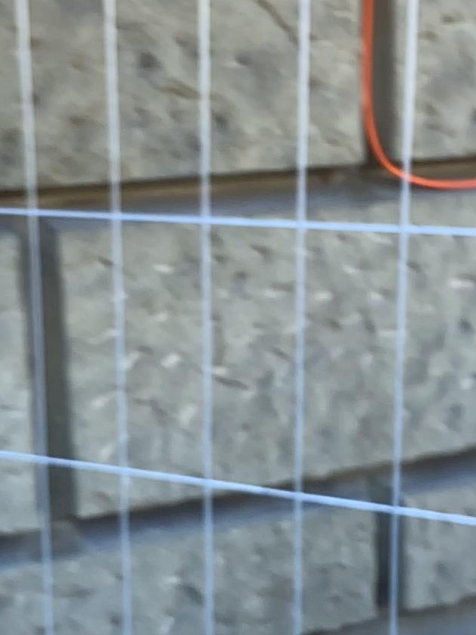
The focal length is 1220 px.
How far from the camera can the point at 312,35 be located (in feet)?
6.25

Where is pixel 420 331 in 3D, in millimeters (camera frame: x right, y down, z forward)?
(309, 25, 2087)

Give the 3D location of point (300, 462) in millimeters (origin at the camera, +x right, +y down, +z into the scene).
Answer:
(104, 239, 2018)

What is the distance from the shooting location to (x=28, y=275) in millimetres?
1642

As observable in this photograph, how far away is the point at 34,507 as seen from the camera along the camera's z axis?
5.93ft

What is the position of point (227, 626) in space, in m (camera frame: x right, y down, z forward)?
(-0.02, 0.51, 2.01)

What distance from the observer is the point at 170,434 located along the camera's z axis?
6.13ft

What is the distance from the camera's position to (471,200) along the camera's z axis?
6.88 feet

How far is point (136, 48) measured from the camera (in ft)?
5.90

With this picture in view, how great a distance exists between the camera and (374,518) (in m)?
2.06

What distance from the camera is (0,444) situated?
177 cm

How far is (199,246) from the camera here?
6.09 feet
